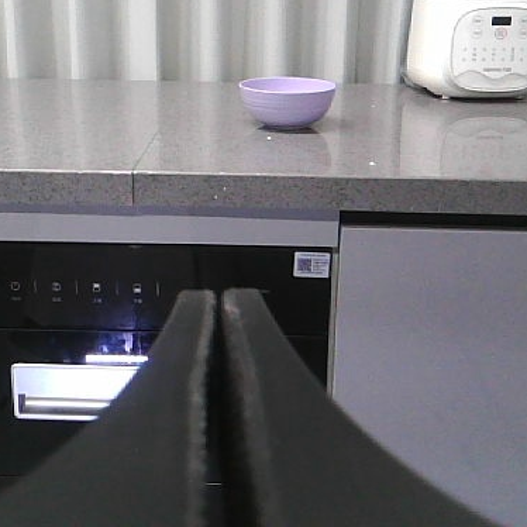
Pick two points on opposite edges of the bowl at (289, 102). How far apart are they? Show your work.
True size ~ 11.7 cm
Endpoints: (243, 102), (330, 102)
Size in the image = 330 - 243 = 87 px
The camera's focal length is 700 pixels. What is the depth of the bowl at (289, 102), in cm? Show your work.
Distance = focal length * true size / size in the image = 700 * 11.7 / 87 = 94.1 cm
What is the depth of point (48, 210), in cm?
78.4
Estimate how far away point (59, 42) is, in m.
1.413
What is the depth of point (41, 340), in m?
0.840
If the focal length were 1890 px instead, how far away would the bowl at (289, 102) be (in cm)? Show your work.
Distance = focal length * true size / size in the image = 1890 * 11.7 / 87 = 254.2 cm
